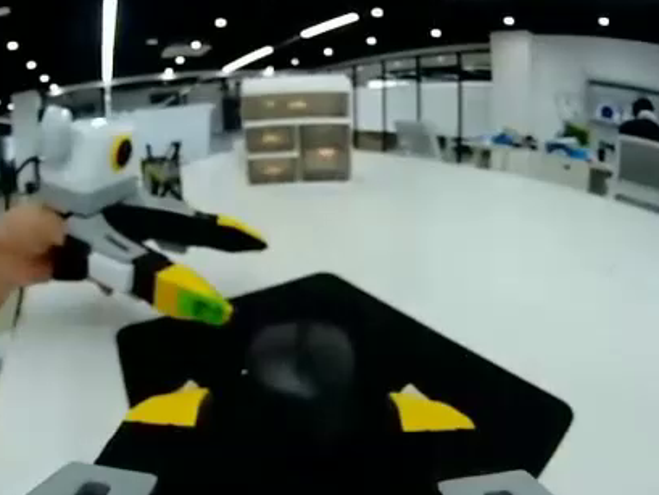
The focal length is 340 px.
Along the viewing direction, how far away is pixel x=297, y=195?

around 63.8 centimetres

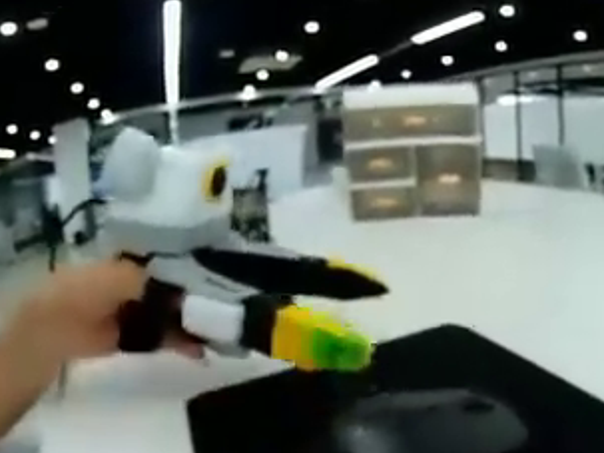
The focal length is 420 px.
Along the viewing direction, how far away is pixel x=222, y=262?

around 28.4 centimetres

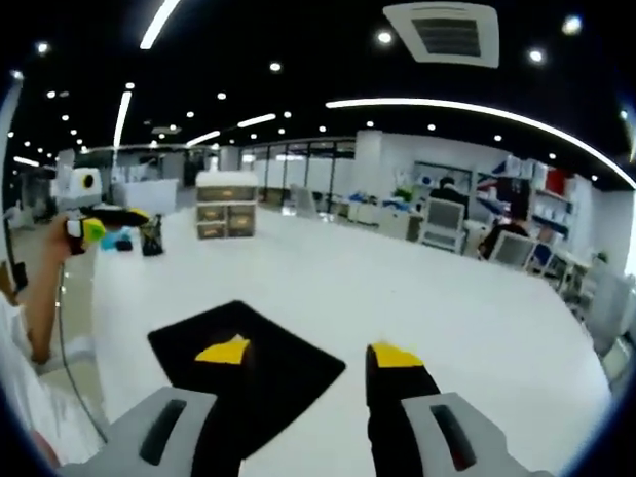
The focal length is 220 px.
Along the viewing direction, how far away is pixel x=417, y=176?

around 471.2 centimetres

